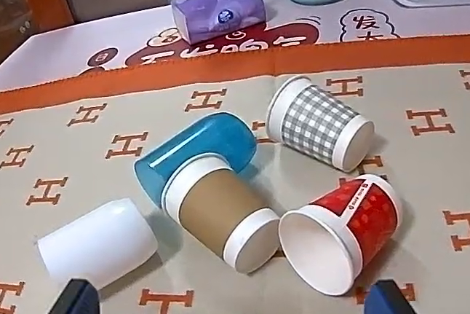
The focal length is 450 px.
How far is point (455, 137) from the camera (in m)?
0.42
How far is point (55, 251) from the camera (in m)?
0.34
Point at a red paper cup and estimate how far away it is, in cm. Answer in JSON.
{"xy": [340, 242], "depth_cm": 28.2}
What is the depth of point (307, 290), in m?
0.33
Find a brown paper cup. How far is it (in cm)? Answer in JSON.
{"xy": [223, 209], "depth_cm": 33.6}
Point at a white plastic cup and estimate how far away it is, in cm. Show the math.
Location: (97, 242)
Endpoints: (81, 216), (116, 280)
Apparent size = sqrt((116 - 81)^2 + (280 - 216)^2) = 73 px
Real size ≈ 6.0 cm
Depth = focal length * real size / apparent size = 450 * 6.0 / 73 = 37.0 cm
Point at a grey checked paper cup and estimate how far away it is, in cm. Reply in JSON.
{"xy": [321, 125], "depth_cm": 39.4}
